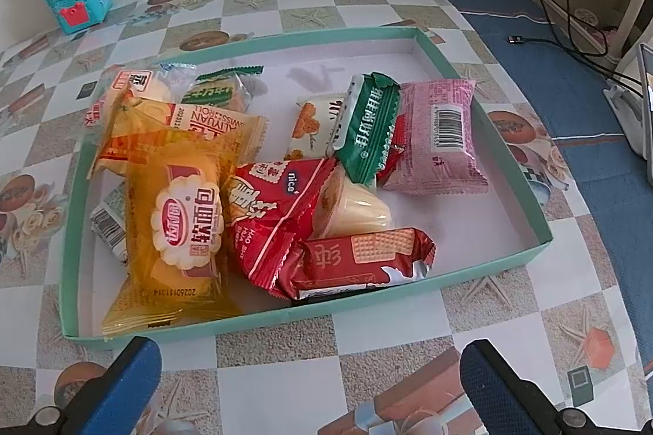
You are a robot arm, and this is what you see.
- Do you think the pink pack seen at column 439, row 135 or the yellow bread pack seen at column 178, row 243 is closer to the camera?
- It's the yellow bread pack.
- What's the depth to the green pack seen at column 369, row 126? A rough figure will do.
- About 15 centimetres from the camera.
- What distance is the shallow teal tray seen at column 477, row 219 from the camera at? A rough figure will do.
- Maybe 22 centimetres.
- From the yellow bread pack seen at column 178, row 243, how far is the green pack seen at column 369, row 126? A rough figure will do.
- Approximately 10 centimetres.
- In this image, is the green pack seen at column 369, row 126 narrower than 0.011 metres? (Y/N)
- N.
